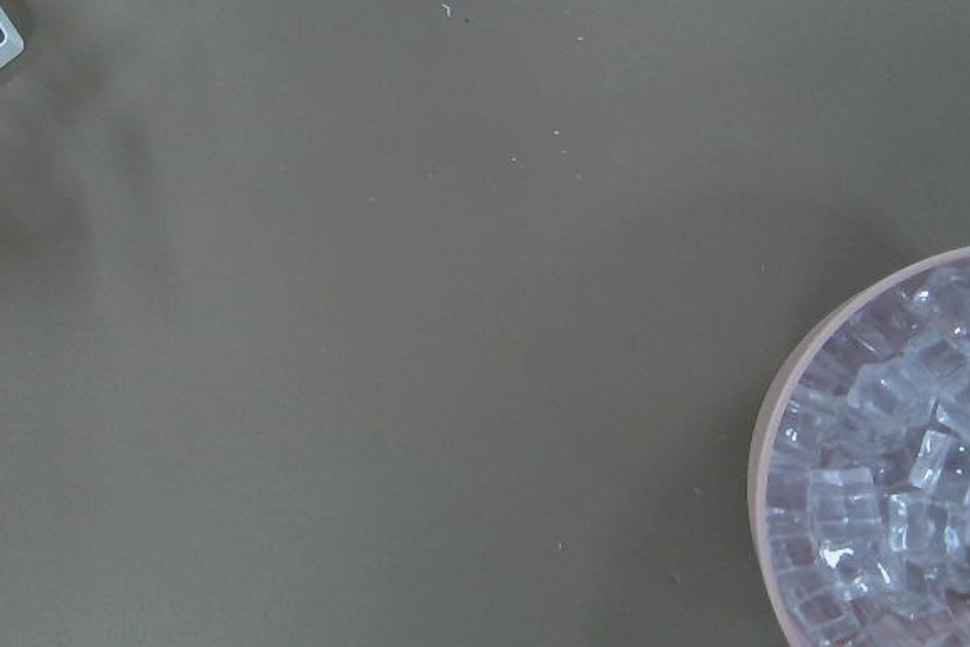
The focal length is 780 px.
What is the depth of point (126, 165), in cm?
40.1
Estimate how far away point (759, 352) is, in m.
0.375
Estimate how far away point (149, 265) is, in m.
0.396
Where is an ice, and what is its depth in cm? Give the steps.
Pixel: (952, 470)
Edge pixels: (935, 498), (963, 442)
Apparent span = sqrt((963 - 935)**2 + (498 - 442)**2) = 63 px
True span ~ 2.4 cm
Depth = focal length * true span / apparent span = 780 * 2.4 / 63 = 29.7 cm
